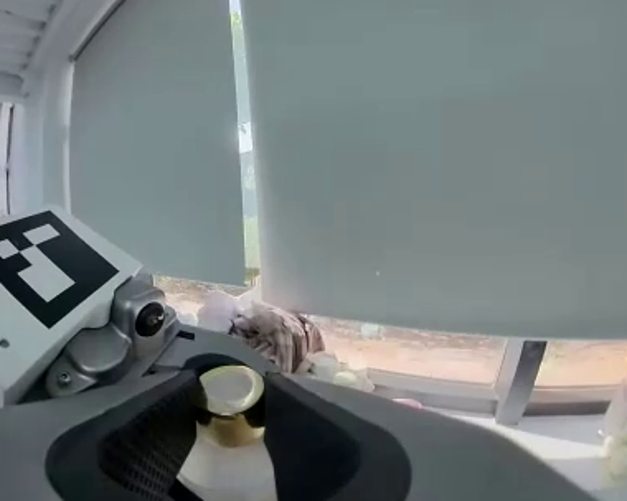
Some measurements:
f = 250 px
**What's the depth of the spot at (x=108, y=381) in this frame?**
2.8 inches

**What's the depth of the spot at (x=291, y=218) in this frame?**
30.3 inches

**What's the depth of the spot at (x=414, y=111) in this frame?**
24.3 inches

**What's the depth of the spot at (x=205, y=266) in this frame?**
34.5 inches

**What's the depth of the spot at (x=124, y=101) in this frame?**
38.4 inches

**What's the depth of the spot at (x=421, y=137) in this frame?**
24.6 inches

